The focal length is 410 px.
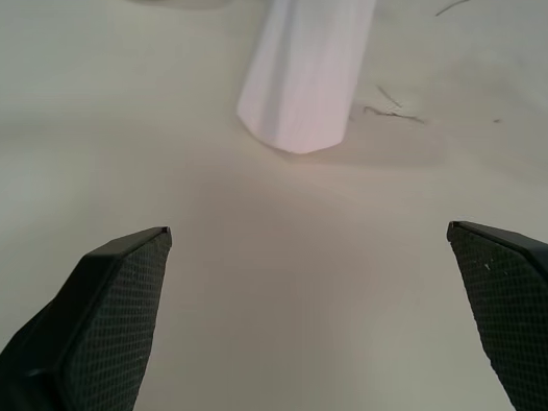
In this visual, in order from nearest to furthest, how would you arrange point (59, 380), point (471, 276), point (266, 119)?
point (59, 380), point (471, 276), point (266, 119)

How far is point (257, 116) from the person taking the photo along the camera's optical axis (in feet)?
0.86

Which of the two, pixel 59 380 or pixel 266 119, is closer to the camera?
pixel 59 380

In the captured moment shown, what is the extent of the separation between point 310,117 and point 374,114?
7.9 centimetres

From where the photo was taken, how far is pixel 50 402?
2.25 inches

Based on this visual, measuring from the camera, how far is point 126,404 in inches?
2.94

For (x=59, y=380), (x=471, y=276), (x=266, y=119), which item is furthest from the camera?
(x=266, y=119)

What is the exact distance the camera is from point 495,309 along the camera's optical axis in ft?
0.27

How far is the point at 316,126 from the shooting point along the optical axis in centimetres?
25.3

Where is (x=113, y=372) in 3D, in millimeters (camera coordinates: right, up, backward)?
(-27, -28, -69)

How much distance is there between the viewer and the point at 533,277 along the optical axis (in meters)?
0.07

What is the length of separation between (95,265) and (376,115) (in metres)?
0.27

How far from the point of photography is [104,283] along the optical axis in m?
0.07

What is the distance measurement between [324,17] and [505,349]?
186mm

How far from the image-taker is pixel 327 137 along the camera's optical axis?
0.26m

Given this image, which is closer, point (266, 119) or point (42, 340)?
point (42, 340)

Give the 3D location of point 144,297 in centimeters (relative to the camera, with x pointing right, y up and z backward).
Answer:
(-2.7, -1.9, -8.5)

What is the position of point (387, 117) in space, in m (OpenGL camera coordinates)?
(0.085, 0.066, -0.308)

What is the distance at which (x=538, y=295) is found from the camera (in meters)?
0.07

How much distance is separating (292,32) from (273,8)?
0.02 meters
